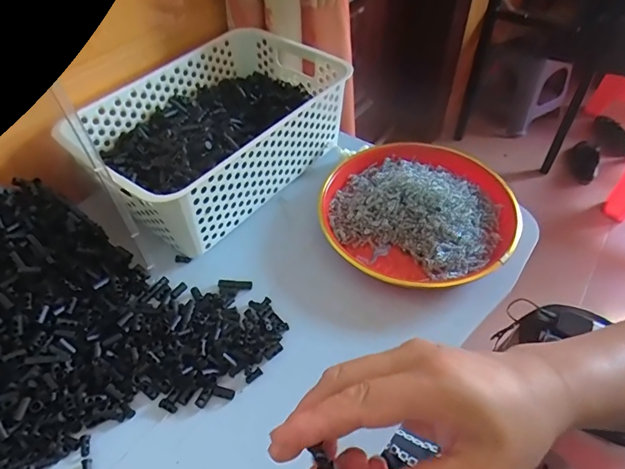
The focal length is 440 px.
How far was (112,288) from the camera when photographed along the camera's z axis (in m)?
0.441

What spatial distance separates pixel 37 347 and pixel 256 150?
278 mm

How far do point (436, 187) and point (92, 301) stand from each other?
0.380 metres

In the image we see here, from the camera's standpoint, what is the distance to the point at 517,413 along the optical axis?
0.709 ft

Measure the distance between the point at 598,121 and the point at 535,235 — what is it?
1.812m

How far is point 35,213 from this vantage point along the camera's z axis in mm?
435

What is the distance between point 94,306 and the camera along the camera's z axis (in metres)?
0.429

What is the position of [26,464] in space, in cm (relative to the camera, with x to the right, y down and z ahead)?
(-22.7, 18.3, 35.2)

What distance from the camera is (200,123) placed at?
0.533m

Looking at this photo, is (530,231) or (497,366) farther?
(530,231)

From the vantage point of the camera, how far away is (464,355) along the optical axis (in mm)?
235

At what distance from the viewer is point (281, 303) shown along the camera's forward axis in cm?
45.5

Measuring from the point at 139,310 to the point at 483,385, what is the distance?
35.3 centimetres

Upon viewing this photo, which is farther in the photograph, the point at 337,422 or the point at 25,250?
the point at 25,250

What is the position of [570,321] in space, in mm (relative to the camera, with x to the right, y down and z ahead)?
(490, 164, 840)

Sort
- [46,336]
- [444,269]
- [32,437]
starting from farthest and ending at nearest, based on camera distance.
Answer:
1. [444,269]
2. [46,336]
3. [32,437]

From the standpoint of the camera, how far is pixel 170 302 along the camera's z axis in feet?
1.470

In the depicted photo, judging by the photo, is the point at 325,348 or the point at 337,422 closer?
the point at 337,422

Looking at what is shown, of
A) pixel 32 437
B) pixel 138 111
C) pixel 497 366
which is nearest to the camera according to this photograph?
pixel 497 366

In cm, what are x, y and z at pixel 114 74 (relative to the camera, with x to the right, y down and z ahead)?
(-23.7, -19.2, 53.1)

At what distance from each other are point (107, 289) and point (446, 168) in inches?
16.42

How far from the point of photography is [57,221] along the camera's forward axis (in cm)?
44.5

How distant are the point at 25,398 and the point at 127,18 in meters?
0.435
